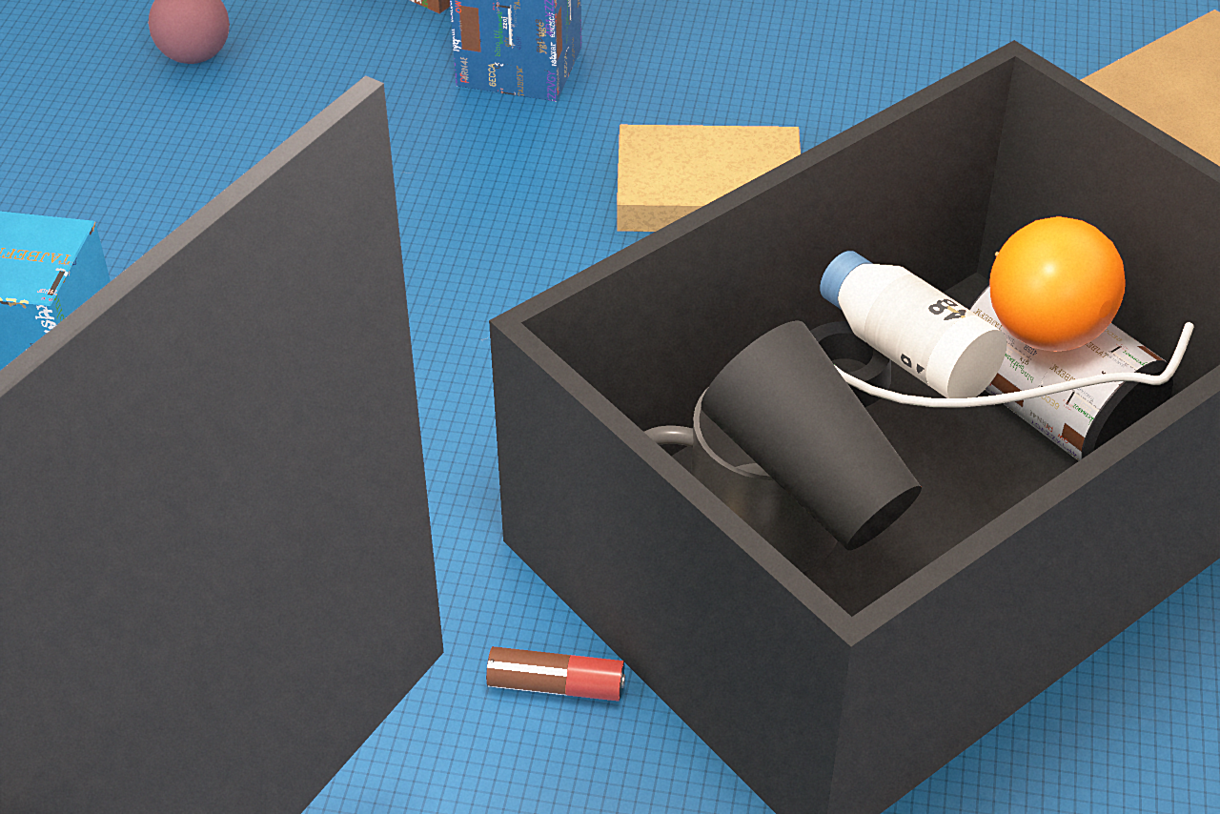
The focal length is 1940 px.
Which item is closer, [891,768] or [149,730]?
[149,730]

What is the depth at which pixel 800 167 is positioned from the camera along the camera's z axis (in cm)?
104.8

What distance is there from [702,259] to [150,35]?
58.6cm

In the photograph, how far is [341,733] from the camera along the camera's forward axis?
2.752 feet

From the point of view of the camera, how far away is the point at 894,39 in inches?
55.95

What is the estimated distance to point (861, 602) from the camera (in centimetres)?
105.1

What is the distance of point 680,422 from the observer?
111.3cm

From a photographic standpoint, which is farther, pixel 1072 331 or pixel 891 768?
pixel 1072 331

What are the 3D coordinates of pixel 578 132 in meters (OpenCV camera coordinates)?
(-0.022, -0.190, 1.345)

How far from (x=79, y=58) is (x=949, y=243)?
650 mm

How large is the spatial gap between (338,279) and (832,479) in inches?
13.52

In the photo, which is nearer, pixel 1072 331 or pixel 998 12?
pixel 1072 331

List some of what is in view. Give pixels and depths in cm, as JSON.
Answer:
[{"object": "box", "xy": [690, 168], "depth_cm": 127.9}]

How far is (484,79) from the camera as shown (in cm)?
137.1

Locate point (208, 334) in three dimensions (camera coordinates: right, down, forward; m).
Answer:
(-0.132, -0.024, 0.636)

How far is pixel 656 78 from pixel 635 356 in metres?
0.40

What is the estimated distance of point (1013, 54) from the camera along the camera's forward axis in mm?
1120

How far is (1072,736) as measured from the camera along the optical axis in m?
0.99
